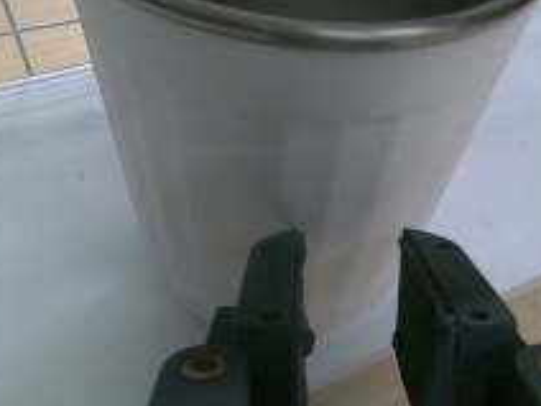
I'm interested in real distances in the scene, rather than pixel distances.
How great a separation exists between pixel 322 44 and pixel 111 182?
0.440 feet

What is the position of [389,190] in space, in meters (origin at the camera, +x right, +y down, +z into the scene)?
(0.020, -0.002, 0.094)

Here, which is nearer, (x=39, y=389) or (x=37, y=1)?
(x=39, y=389)

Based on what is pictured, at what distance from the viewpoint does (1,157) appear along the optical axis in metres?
0.19

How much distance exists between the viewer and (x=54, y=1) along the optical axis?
272 mm

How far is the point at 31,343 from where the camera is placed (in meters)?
0.15

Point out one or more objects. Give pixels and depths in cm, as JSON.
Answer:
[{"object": "white metal cup", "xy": [307, 100], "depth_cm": 7.4}]

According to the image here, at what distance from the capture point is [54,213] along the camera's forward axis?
0.18m

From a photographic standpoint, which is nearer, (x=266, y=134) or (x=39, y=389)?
(x=266, y=134)

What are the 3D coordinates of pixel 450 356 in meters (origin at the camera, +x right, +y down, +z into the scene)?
(0.025, 0.021, 0.075)

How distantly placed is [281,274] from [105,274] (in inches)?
3.75

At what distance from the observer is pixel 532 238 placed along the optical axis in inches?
7.21

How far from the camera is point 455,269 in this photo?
87 millimetres

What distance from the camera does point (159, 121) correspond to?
0.09 metres

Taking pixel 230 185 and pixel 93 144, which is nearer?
pixel 230 185

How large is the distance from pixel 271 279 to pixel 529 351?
3.8cm

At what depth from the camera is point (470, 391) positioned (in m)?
0.07

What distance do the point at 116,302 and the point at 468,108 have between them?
0.11m
